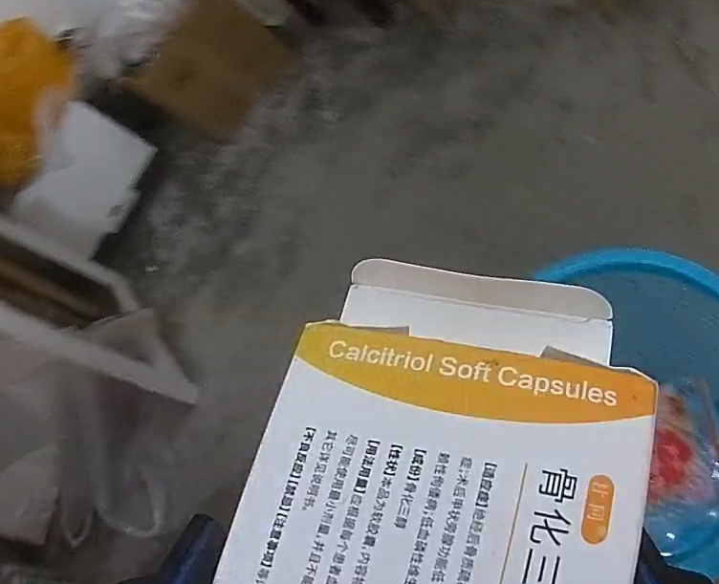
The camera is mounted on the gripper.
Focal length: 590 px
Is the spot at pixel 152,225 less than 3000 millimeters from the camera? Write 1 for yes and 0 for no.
1
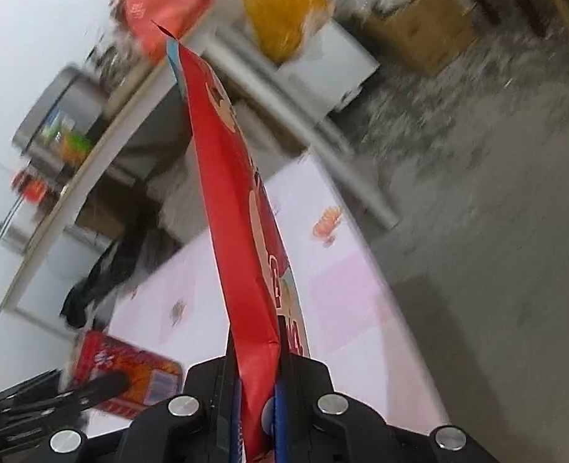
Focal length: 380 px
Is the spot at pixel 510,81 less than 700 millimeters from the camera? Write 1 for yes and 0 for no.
0
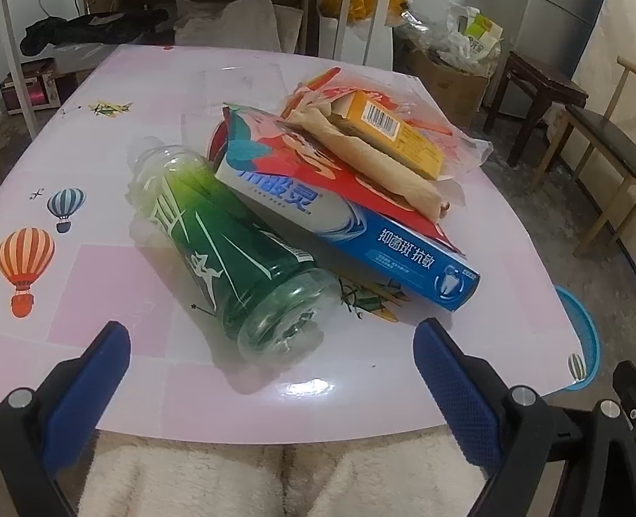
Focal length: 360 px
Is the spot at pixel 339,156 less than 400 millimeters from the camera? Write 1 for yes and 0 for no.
1
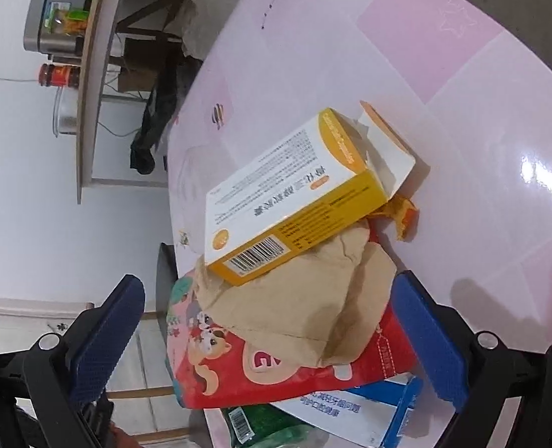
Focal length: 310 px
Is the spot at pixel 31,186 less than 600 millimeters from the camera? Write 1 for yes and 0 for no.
0
